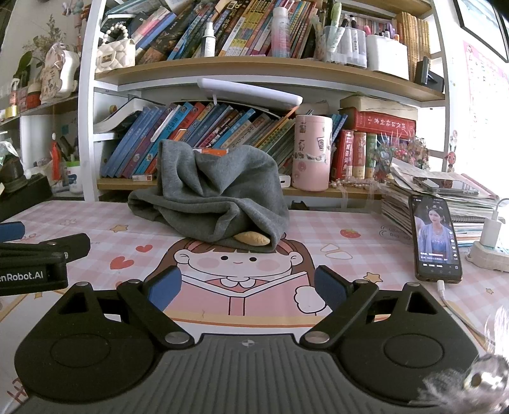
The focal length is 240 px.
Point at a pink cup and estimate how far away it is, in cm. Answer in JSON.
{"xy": [312, 153], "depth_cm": 47.5}
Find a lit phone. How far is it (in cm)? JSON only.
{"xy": [436, 239], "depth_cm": 25.4}
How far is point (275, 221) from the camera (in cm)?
35.1
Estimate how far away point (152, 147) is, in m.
0.56
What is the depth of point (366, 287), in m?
0.08
